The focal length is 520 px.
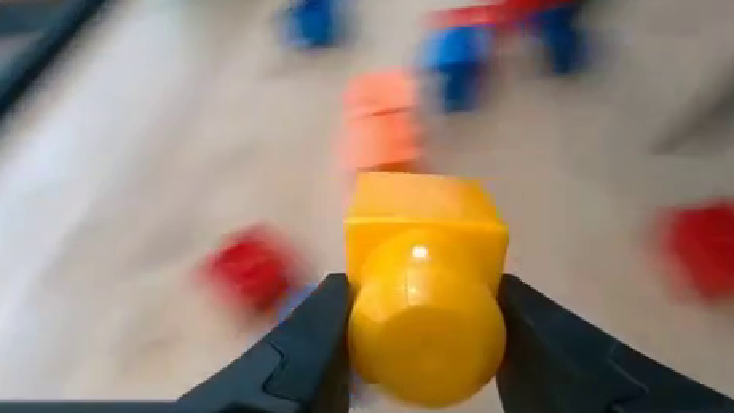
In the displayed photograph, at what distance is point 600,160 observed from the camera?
23.9cm

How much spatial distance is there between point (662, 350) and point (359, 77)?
8.68 inches

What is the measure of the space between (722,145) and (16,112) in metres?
0.44

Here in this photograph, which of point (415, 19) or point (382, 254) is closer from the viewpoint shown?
point (382, 254)

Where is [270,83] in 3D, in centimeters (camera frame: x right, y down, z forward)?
(-6.2, -7.9, 33.5)

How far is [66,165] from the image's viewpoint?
0.32 m

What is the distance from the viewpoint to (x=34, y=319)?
24.4cm

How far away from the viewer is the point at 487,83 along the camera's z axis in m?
0.29

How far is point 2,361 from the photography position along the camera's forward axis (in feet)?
0.76

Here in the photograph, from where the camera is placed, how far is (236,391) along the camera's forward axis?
6.1cm

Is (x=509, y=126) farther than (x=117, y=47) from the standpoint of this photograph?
No

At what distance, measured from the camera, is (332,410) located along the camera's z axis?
0.259ft

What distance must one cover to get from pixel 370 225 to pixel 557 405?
0.04 m

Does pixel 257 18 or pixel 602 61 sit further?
pixel 257 18

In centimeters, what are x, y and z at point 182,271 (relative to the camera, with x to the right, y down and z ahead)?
(-8.7, 3.1, 24.5)

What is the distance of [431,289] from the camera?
8.2cm

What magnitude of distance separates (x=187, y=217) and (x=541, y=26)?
0.706ft

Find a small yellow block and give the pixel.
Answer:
(423,295)
